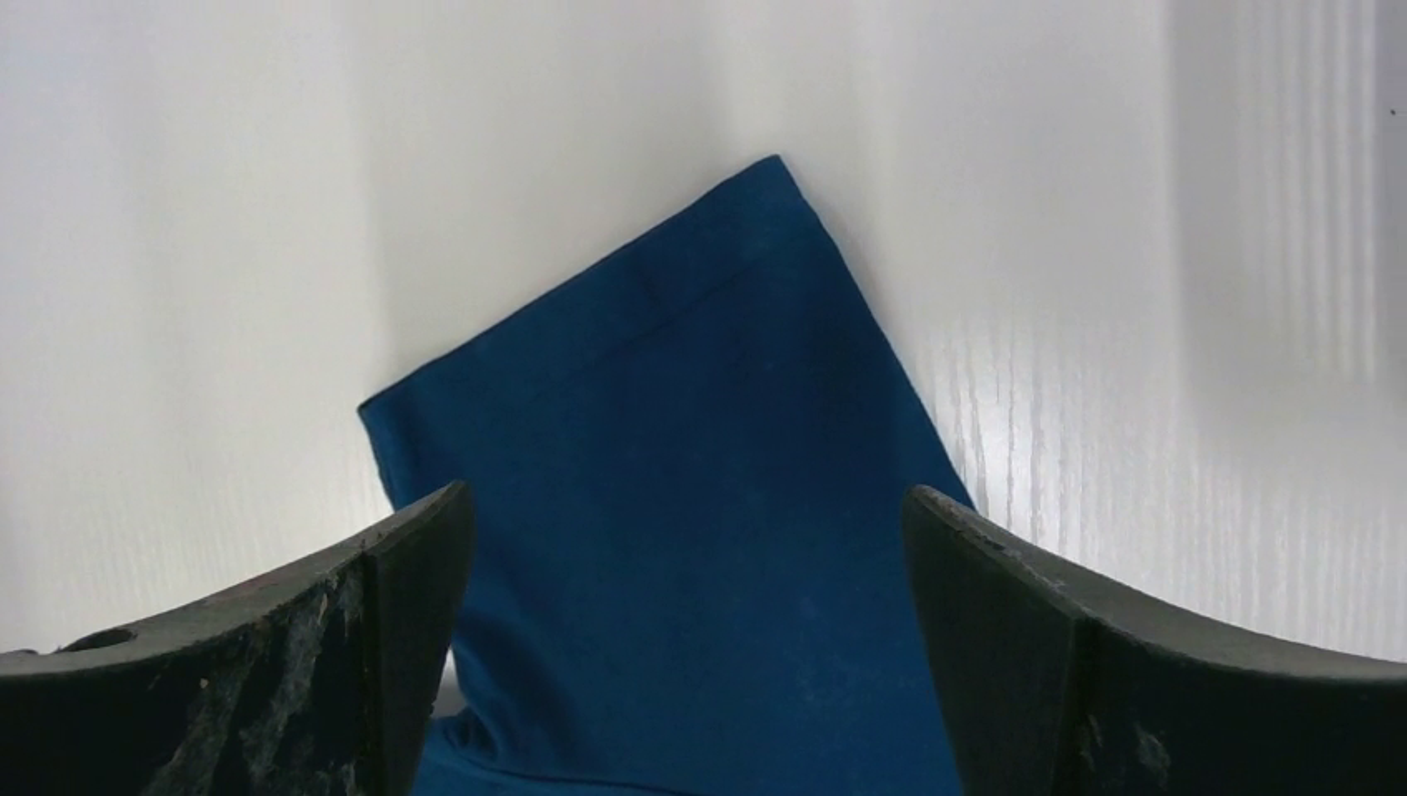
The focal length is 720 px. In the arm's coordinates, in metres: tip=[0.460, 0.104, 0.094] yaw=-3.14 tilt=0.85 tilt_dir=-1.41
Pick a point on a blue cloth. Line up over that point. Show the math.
Blue cloth: pixel (681, 430)
Where the gripper would land: (728, 462)
Offset right in the image ≈ -0.015 m
Offset up in the image ≈ 0.010 m
Image right, in the arm's axes = (cos(yaw), sin(yaw)) = (cos(-3.14), sin(-3.14)) = (-1.000, -0.002)
Image up, in the arm's axes = (-sin(yaw), cos(yaw)) = (0.002, -1.000)
Move = offset right × image right + offset up × image up = -0.015 × (-1.000, -0.002) + 0.010 × (0.002, -1.000) = (0.015, -0.010) m
New position = tip + move = (0.460, 0.104) + (0.015, -0.010) = (0.475, 0.094) m
Distance to move = √(0.015² + (-0.010)²) = 0.018 m
Lined up to begin with (within 0.02 m)? 0.018 < 0.02, so yes
